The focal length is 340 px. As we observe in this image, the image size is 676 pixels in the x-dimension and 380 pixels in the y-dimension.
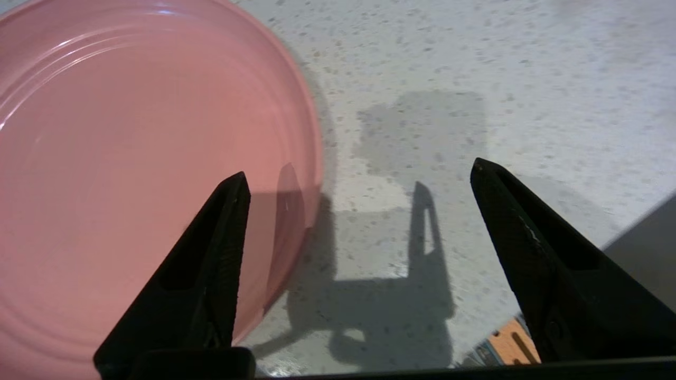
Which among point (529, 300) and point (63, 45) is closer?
point (529, 300)

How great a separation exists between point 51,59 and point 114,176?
0.269 feet

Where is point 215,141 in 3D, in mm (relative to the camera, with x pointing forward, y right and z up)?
(185, -66, 29)

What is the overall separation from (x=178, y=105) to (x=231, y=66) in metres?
0.04

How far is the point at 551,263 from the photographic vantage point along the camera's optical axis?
0.07 metres

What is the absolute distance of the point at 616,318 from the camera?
6.2cm

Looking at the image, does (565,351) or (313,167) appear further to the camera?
(313,167)

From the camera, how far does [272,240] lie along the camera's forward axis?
0.17 meters

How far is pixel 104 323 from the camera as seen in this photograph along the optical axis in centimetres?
16.3

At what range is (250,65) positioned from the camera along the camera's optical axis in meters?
0.19

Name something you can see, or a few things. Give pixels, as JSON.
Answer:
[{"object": "pink plate", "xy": [132, 158]}, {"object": "countertop", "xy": [449, 79]}]

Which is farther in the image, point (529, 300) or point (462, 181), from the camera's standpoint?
point (462, 181)

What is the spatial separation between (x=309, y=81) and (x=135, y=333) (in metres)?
0.16

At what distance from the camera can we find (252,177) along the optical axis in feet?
0.59

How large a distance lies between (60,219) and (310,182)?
0.13 metres

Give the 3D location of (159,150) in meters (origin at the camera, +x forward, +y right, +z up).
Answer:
(0.185, -0.097, 0.024)

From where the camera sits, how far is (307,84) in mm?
199

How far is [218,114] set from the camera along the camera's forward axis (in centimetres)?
18.9
